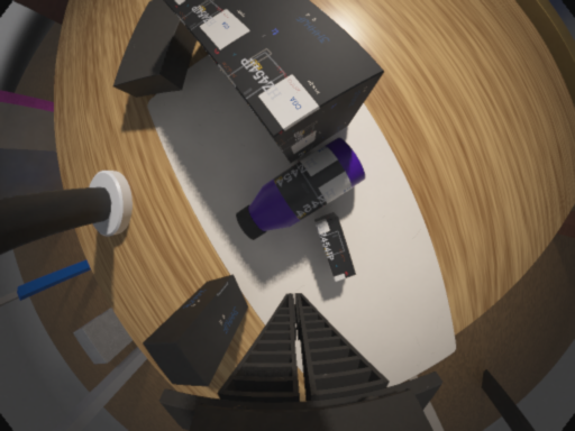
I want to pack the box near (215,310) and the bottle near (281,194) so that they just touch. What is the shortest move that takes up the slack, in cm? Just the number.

5.5

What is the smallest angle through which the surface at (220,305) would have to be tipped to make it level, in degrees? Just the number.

90

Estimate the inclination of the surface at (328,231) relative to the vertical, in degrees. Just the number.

90

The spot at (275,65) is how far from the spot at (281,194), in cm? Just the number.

9.8

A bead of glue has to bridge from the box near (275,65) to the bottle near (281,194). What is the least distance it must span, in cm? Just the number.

0.6

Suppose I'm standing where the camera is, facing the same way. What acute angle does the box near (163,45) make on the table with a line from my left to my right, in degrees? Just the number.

83

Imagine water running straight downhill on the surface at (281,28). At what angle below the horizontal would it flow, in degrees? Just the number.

0

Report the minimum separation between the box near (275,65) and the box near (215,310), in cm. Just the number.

13.3

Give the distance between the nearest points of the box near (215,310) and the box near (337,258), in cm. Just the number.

10.3

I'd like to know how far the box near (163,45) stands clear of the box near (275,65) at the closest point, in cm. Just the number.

0.6

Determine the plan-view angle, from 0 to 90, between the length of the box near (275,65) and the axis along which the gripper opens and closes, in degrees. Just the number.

57

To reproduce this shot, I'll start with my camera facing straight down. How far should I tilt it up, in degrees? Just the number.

9

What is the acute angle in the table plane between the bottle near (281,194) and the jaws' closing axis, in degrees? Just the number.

31

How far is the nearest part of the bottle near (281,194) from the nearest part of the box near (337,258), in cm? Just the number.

0.8

